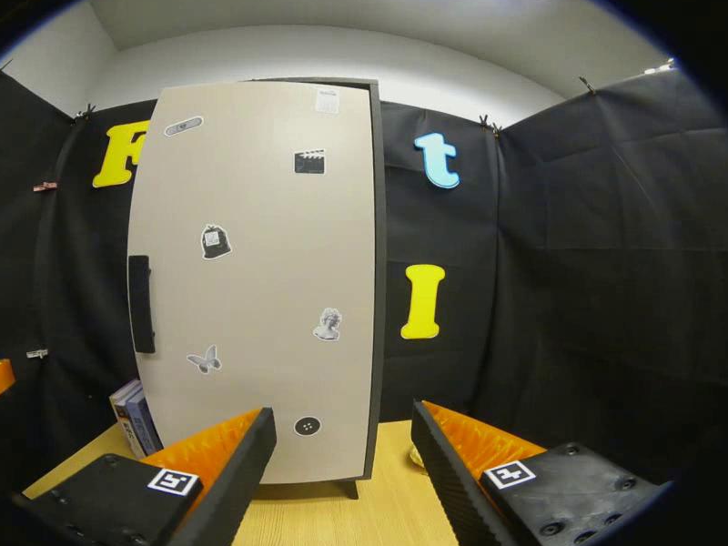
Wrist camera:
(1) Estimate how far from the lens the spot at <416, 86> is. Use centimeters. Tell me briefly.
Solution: The spot at <416, 86> appears at a camera distance of 111.5 centimeters.
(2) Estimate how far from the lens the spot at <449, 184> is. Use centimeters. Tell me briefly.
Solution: The spot at <449, 184> appears at a camera distance of 103.7 centimeters.
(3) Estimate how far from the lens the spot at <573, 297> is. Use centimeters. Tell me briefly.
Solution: The spot at <573, 297> appears at a camera distance of 73.1 centimeters.
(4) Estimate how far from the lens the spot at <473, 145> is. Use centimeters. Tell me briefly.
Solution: The spot at <473, 145> appears at a camera distance of 110.1 centimeters.
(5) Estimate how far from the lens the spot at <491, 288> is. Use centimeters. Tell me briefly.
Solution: The spot at <491, 288> appears at a camera distance of 109.4 centimeters.
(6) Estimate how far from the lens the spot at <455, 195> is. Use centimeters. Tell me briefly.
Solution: The spot at <455, 195> appears at a camera distance of 105.4 centimeters.
